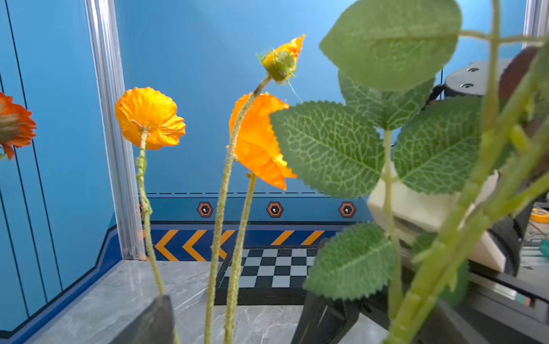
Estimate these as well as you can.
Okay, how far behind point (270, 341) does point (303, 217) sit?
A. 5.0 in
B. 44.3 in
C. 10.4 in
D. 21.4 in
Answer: C.
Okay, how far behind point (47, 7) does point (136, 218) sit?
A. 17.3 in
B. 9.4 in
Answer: B.
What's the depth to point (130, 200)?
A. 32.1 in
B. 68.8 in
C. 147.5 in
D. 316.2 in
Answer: A.
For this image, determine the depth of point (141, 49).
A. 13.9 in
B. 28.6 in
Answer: B.
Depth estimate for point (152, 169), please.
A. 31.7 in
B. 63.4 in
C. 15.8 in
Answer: A.
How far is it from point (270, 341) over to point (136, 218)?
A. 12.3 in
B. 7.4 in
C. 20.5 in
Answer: C.
